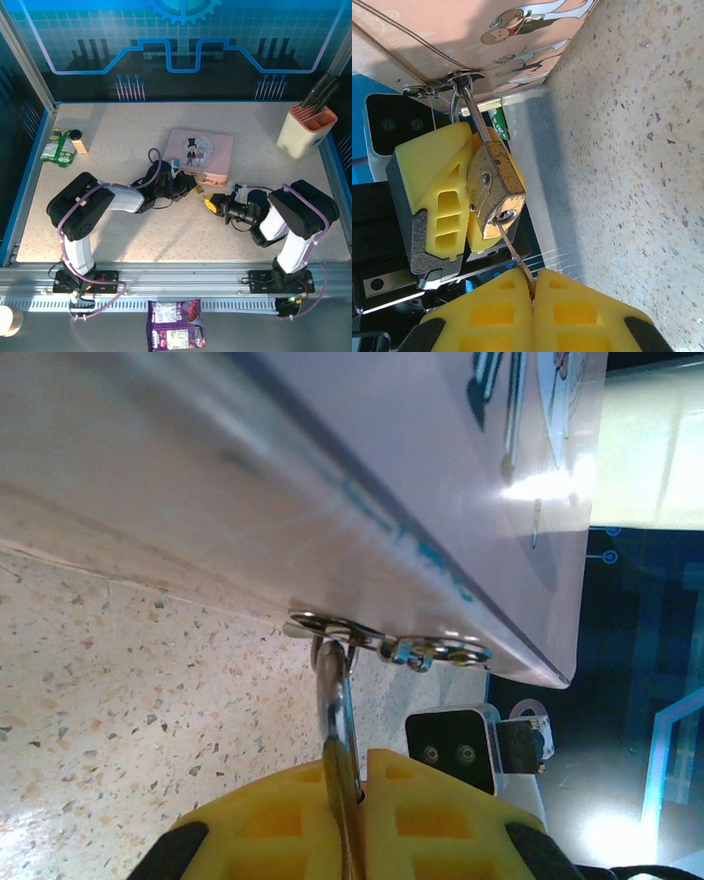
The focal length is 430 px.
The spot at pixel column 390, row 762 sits 82mm from the camera.
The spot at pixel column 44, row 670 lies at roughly 93mm from the camera.
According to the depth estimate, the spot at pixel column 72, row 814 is 101mm from the camera.
